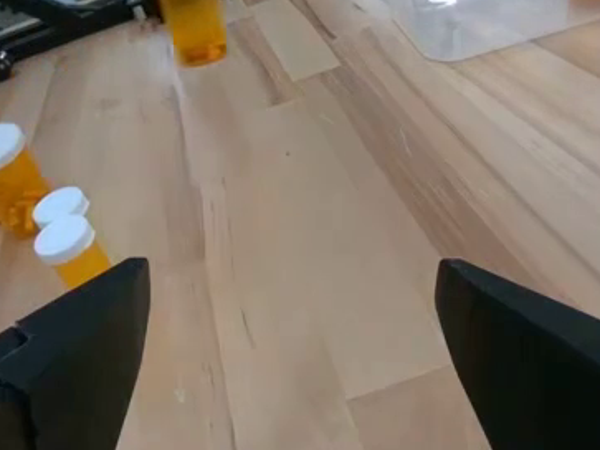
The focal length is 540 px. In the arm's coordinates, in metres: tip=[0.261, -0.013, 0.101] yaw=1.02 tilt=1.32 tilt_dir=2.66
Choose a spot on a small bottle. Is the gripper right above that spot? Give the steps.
Small bottle: pixel (66, 248)
Where the gripper would land: below the picture
Error right in the picture ≈ -0.111 m
Error up in the picture ≈ 0.099 m
Picture right, in the arm's axes = (cos(yaw), sin(yaw)) = (cos(1.02), sin(1.02)) = (0.523, 0.852)
Picture up, in the arm's axes = (-sin(yaw), cos(yaw)) = (-0.852, 0.523)
Move = error right × picture right + error up × picture up = -0.111 × (0.523, 0.852) + 0.099 × (-0.852, 0.523) = (-0.142, -0.043) m
Goal = tip + move = (0.261, -0.013) + (-0.142, -0.043) = (0.119, -0.056) m
Length of the move = √((-0.142)² + (-0.043)²) = 0.148 m
Lined up (within 0.02 m)? 0.148 ≥ 0.02, so no
